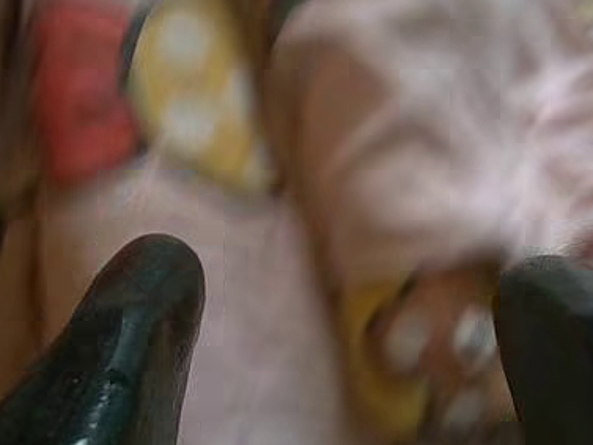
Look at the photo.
| the spot at (510, 87) distance from viewpoint | 18.2 cm |
| farther target (the spot at (419, 186), the spot at (584, 178)) | the spot at (584, 178) |
| the spot at (198, 156) farther than the spot at (532, 277) by | 5.1 cm |
| 3D dist the spot at (258, 187) to the spot at (510, 87) | 8.6 cm |
| depth to the spot at (258, 187) | 14.4 cm |
| sensor-to-spot at (445, 43) distance | 16.4 cm |
| Euclidean distance the spot at (445, 43) to the spot at (198, 156) | 7.2 cm |
